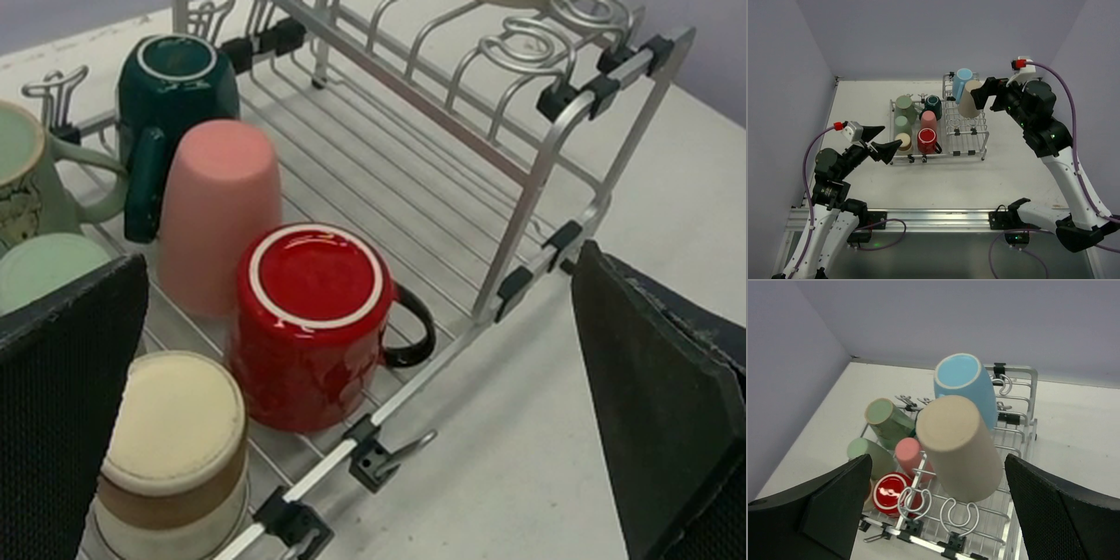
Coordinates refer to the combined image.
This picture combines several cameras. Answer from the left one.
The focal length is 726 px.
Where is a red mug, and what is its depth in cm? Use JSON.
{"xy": [318, 321], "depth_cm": 35.5}
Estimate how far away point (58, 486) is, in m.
0.107
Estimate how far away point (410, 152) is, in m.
0.659
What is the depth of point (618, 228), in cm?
64.4
